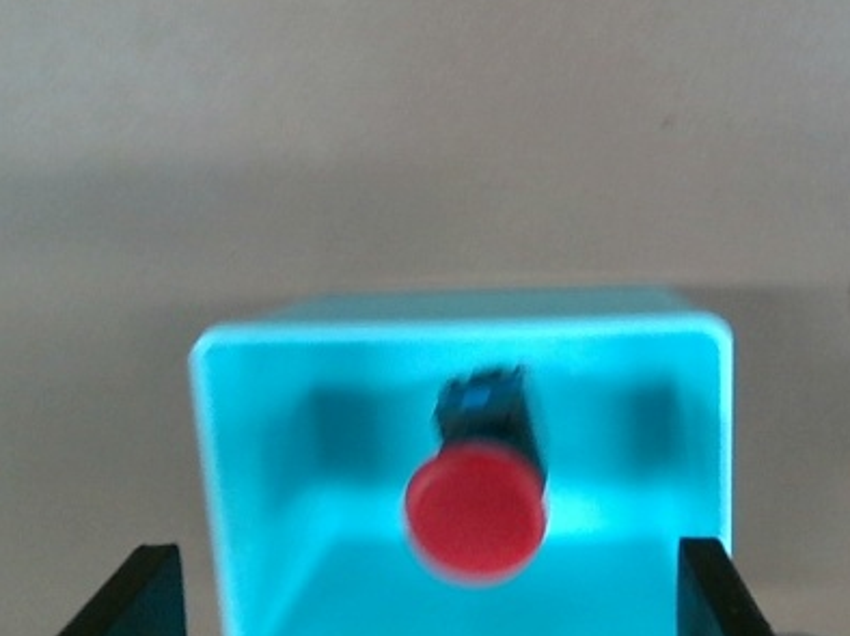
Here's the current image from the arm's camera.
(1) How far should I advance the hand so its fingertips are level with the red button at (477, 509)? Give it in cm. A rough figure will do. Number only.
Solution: 5
